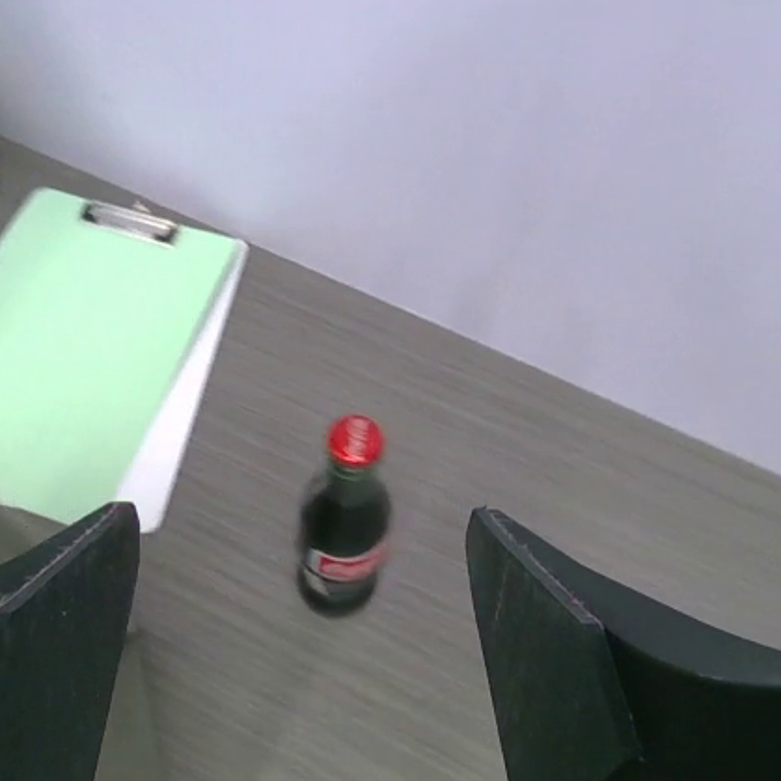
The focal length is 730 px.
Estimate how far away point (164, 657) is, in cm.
53.0
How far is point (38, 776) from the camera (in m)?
0.096
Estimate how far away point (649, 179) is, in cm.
45.3
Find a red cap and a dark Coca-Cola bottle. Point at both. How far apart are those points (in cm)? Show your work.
Red cap: at (355, 437), depth ≈ 34.1 cm
Dark Coca-Cola bottle: at (345, 504), depth ≈ 38.0 cm
Difference in the image plane ≈ 3.5 cm
Depth difference = 38.0 − 34.1 = 3.9 cm
Straight-line distance = √(difference in the image plane² + depth difference²) = √(3.5² + 3.9²) = 5.2 cm
